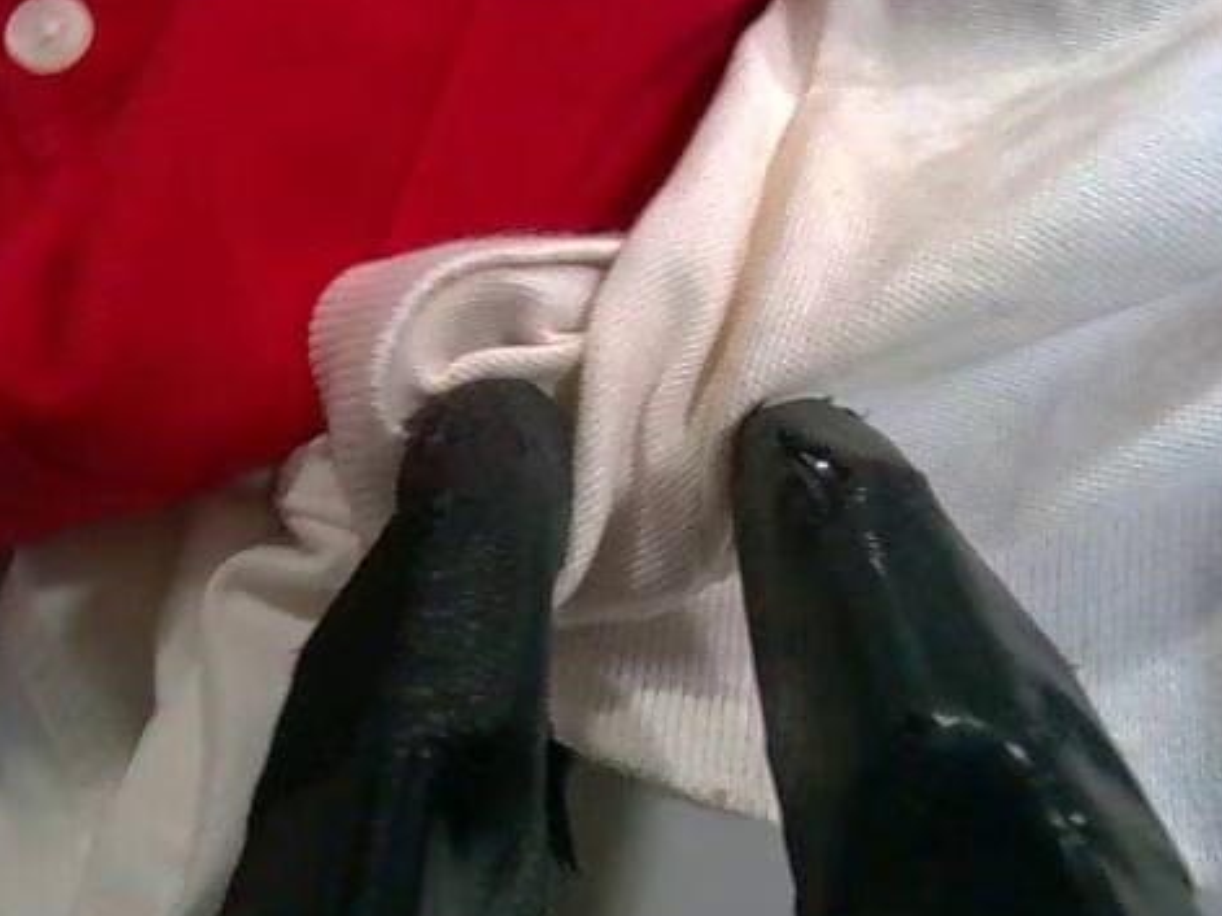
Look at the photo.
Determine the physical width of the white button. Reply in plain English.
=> A gripper closing on the white button needs an opening of about 0.012 m.
